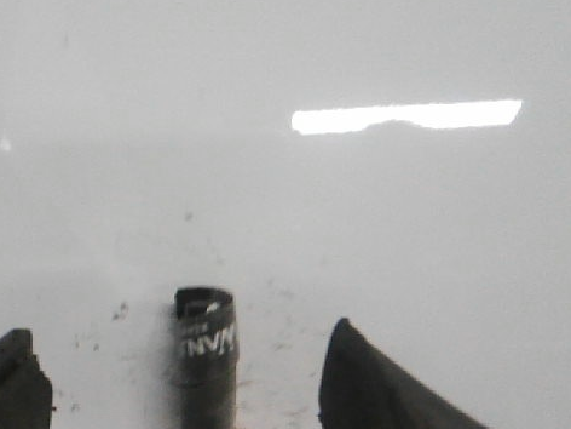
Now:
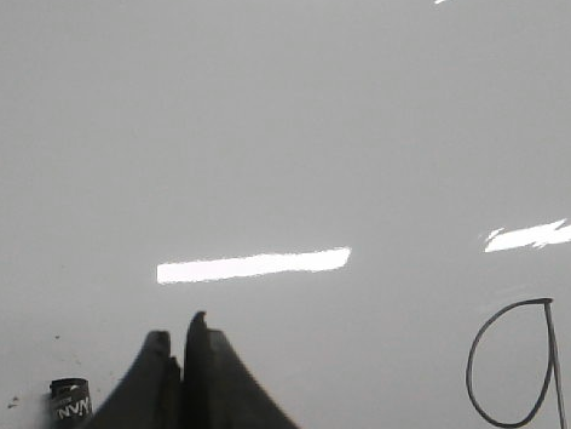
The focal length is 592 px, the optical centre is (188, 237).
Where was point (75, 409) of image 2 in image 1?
[213, 343]
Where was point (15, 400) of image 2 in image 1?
[123, 308]
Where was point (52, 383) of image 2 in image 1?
[178, 292]
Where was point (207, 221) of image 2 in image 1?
[466, 23]
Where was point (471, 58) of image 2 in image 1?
out of view
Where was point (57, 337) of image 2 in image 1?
[187, 219]
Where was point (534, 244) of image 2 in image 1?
out of view
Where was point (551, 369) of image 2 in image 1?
out of view
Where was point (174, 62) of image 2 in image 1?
out of view
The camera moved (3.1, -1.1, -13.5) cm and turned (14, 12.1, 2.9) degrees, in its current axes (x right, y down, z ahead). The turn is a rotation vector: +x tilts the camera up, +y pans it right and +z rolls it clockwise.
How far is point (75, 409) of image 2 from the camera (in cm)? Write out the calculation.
Same point in image 1: (213, 343)
Lens distortion: small
Without the rotation = (213, 343) rotated by (-14, -12.1, -2.9) degrees = (93, 507)
Parallax in y = 507 - 409 = 98 px
Pixels from centre = 507 - 237 = 270 px
Depth = (focal length * move down - pixels from centre * move ahead) / parallax = (592 * (-1.1) - 270 * (-13.5)) / 98 = (-651.2 - (-3645)) / 98 = 2993.8 / 98 = 30.5 cm
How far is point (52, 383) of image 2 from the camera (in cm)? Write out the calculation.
Same point in image 1: (178, 292)
Lens distortion: small
Without the rotation = (178, 292) rotated by (-14, -12.1, -2.9) degrees = (53, 452)
Parallax in y = 452 - 383 = 69 px
Pixels from centre = 452 - 237 = 215 px
Depth = (focal length * move down - pixels from centre * move ahead) / parallax = (592 * (-1.1) - 215 * (-13.5)) / 69 = (-651.2 - (-2902.5)) / 69 = 2251.3 / 69 = 32.6 cm
